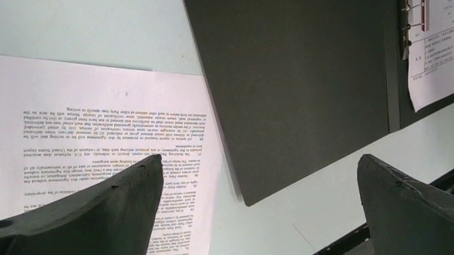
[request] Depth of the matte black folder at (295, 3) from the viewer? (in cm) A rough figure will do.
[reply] In this image, the depth of the matte black folder at (295, 3) is roughly 35 centimeters.
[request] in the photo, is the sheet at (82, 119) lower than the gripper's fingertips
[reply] No.
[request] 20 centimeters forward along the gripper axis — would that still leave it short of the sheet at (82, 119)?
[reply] No.
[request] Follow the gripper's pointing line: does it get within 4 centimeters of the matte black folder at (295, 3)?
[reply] No.
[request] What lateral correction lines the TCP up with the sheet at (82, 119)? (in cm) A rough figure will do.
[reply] The off-center distance of the sheet at (82, 119) from the gripper centerline is 16 centimeters to the left.
